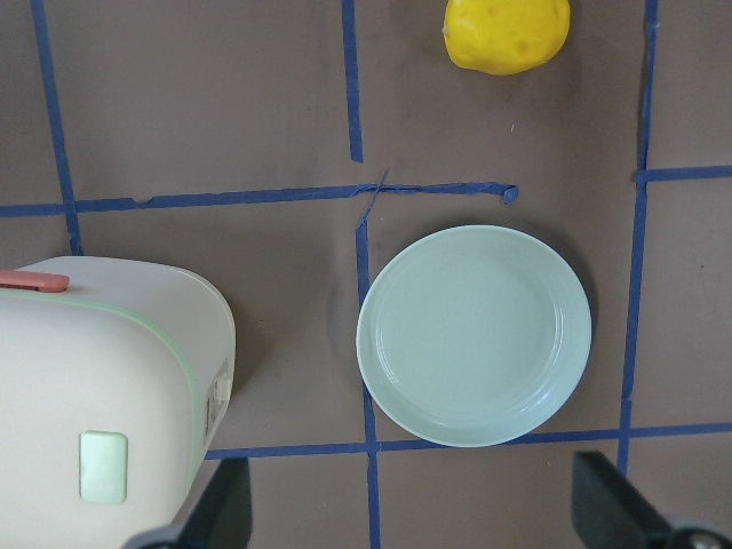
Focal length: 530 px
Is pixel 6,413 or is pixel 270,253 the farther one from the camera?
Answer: That would be pixel 270,253.
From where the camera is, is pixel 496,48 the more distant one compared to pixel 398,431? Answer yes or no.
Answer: No
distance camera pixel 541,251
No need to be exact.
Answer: I'd estimate 43 centimetres.
